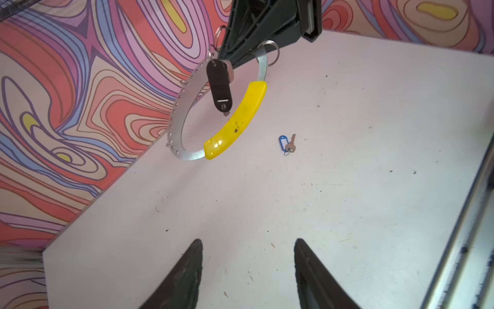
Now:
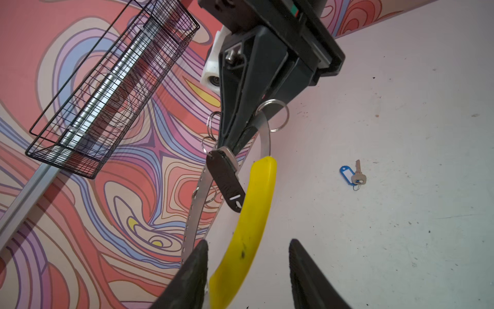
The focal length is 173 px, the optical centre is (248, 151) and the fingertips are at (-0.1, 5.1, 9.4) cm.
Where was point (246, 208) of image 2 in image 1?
[240, 107]
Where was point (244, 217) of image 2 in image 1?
[238, 111]
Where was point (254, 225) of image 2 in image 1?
[247, 117]
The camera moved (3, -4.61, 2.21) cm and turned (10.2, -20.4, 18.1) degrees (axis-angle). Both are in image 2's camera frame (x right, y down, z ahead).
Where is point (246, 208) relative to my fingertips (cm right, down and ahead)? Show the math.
Match in image 1: (240, 107)
Lens distortion: small, but non-square pixels can throw off triangulation
Depth ≈ 8.9 cm
Right of the camera = (x − centre x) × depth / focal length = (246 − 248) × 8.9 / 173 = -0.1 cm
Down from the camera = (y − centre y) × depth / focal length = (208 − 151) × 8.9 / 173 = 2.9 cm
From the fingertips = (right, down, depth) − fingertips = (-0.1, 2.9, 8.9) − (-0.1, 5.1, 9.4) = (0.0, -2.2, -0.5) cm
Is that point where the fingertips would close? no
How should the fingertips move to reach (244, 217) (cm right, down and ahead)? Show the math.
Match in image 1: (238, 111)
Lens distortion: small, but non-square pixels can throw off triangulation
Depth ≈ 8.9 cm
Right of the camera ≈ -0.2 cm
Down from the camera ≈ 3.1 cm
From the fingertips = (right, down, depth) − fingertips = (-0.2, 3.1, 8.9) − (-0.1, 5.1, 9.4) = (-0.1, -2.0, -0.5) cm
Is that point where the fingertips would close? no
